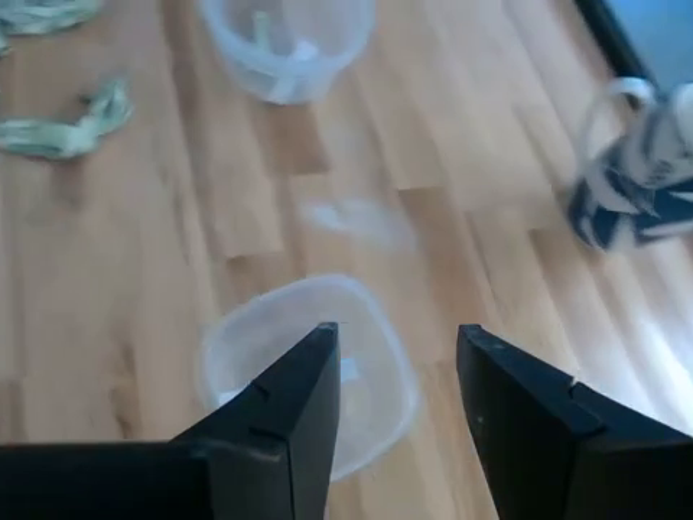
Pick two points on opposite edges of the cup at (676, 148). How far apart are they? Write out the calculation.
True size ≈ 9.3 cm
Edge pixels: (670, 235), (681, 85)
Size in pixels = √((681 - 670)² + (235 - 85)²) = 150 px
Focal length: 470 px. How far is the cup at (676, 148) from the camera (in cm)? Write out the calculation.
Depth = focal length × true size / size in pixels = 470 × 9.3 / 150 = 29.1 cm
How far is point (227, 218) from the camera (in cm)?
27.6
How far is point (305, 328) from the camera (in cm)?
26.5
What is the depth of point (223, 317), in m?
0.253
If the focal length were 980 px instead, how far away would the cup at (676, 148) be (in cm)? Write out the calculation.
Depth = focal length × true size / size in pixels = 980 × 9.3 / 150 = 60.8 cm
